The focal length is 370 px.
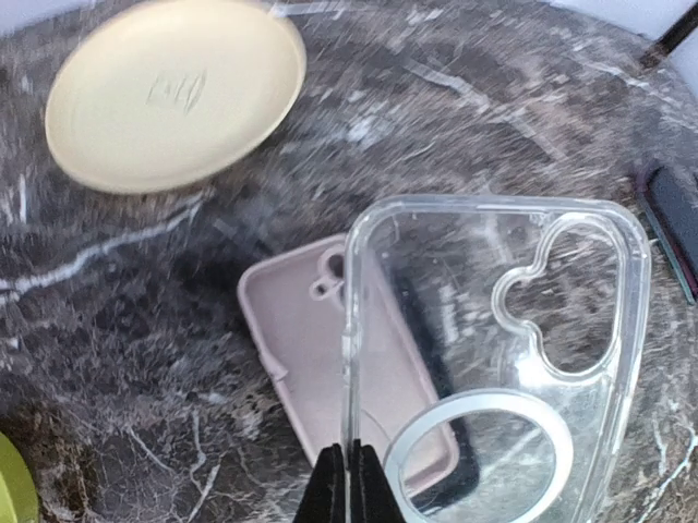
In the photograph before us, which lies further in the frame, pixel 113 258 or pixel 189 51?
pixel 189 51

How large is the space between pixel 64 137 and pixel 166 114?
0.08 metres

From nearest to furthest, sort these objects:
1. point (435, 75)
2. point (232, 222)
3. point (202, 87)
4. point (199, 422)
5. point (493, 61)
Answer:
point (199, 422) → point (232, 222) → point (202, 87) → point (435, 75) → point (493, 61)

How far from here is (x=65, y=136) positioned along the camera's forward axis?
21.0 centimetres

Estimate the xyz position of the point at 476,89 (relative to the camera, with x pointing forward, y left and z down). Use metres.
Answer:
(0.299, -0.123, -0.156)

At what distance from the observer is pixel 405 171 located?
25.9 cm

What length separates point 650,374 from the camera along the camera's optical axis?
0.25 metres

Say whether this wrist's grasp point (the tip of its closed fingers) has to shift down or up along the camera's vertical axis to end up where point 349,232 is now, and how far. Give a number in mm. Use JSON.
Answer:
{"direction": "up", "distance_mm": 73}

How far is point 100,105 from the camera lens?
0.23 metres

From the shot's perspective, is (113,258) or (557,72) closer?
(113,258)

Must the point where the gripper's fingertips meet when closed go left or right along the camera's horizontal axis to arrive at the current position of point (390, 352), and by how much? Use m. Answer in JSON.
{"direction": "right", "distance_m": 0.025}

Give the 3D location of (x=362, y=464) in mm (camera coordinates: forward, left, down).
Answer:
(78, -5, 47)

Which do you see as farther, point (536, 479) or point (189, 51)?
point (189, 51)

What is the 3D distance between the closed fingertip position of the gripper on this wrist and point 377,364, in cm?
10.6

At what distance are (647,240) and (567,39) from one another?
284 millimetres

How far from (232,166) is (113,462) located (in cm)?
20.6

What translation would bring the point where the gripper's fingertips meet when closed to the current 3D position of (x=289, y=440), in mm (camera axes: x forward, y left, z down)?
(104, 31, 47)

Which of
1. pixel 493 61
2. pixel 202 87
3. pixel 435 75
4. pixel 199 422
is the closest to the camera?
pixel 199 422

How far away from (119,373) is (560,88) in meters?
0.47

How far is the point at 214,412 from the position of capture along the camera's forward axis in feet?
0.64

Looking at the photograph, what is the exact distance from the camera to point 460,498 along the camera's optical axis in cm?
19.8

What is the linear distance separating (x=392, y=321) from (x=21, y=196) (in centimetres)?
28.4

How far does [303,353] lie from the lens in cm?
19.1

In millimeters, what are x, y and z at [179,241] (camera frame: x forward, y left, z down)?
(220, 101, -14)

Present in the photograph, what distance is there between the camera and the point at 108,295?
0.665ft

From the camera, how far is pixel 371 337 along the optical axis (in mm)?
201

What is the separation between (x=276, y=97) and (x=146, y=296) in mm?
159
